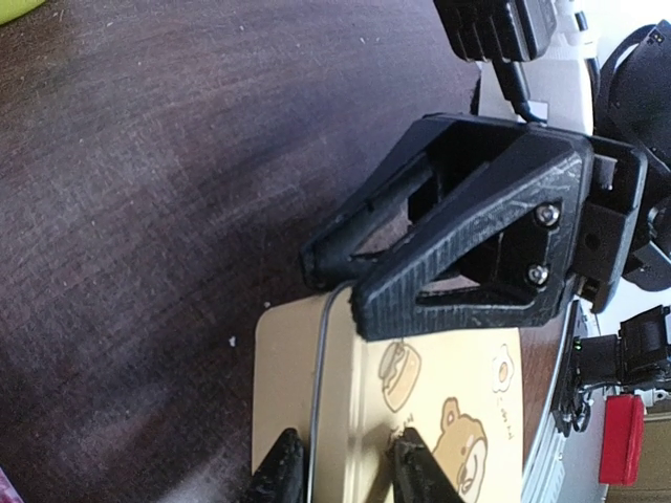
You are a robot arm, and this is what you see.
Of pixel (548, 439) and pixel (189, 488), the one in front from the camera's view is pixel (189, 488).
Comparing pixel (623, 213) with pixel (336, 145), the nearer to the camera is pixel (623, 213).
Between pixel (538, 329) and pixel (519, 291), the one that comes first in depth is pixel (519, 291).
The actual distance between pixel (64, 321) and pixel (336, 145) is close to 6.1 inches.
